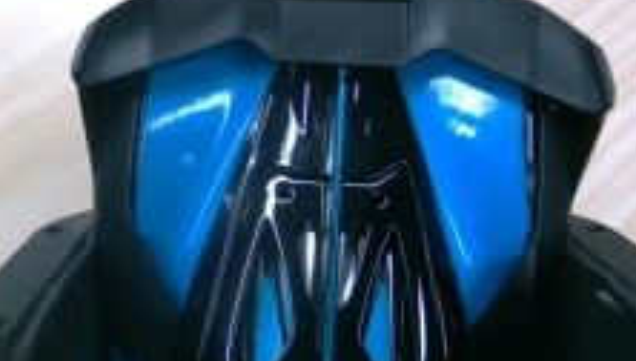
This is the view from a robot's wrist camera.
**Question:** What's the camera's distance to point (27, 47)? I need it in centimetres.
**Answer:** 17.3 cm.

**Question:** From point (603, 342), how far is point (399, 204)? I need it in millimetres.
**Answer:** 29 mm.

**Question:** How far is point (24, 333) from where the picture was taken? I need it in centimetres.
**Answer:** 6.3 cm.

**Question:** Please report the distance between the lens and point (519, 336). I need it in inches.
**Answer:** 3.2 in.

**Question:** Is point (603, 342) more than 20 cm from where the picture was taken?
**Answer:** No.

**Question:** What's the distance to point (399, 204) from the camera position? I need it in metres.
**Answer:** 0.079 m.

